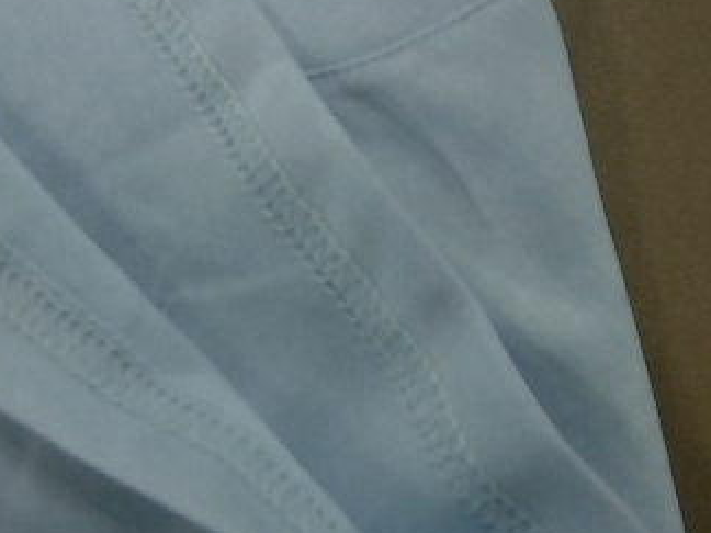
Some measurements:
Compute the depth of the spot at pixel (532, 185) in camera coordinates. I need it in centimetres. Reply in plain English.
Close to 16.4 centimeters.

distance from camera to the spot at pixel (321, 156)? I need it in centimetres. Reply in plain English.
Somewhere near 17.3 centimeters.

In this picture, how far from the camera is the spot at pixel (200, 391)? I need it in centimetres. Reply in plain English.
Its depth is about 17.1 centimeters.

How far is the spot at pixel (295, 66) from where the picture was taken? I need it in centimetres. Reply in plain English.
The depth is 17.5 centimeters.

